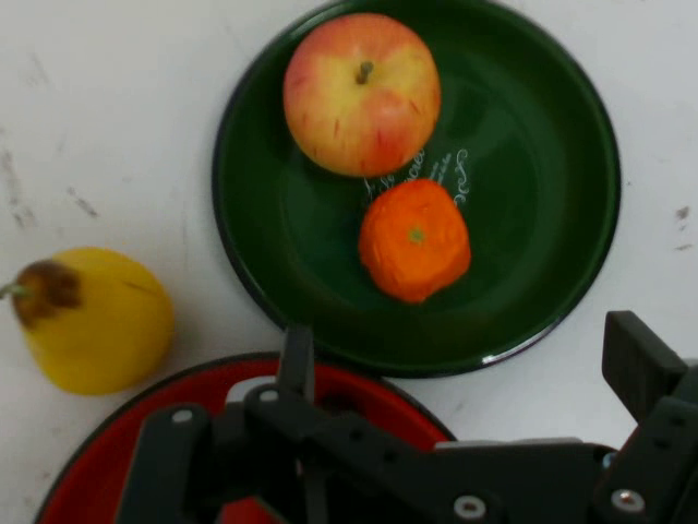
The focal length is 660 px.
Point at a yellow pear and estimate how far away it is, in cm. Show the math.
Pixel: (93, 323)
Edge pixels: (60, 252), (134, 385)
Size in pixels = √((134 − 60)² + (385 − 252)²) = 152 px
Actual size ≈ 7.5 cm
Depth = focal length × actual size ÷ size in pixels = 660 × 7.5 ÷ 152 = 32.6 cm
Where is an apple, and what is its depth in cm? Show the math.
Pixel: (363, 93)
Edge pixels: (283, 95), (440, 95)
Size in pixels = 440 − 283 = 157 px
Actual size ≈ 8.0 cm
Depth = focal length × actual size ÷ size in pixels = 660 × 8.0 ÷ 157 = 33.6 cm
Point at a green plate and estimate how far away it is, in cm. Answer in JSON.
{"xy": [545, 142], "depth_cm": 38.3}
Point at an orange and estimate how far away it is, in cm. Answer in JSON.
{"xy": [414, 240], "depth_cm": 33.1}
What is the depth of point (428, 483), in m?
0.099
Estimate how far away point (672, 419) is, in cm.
11.2
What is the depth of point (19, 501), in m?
0.354
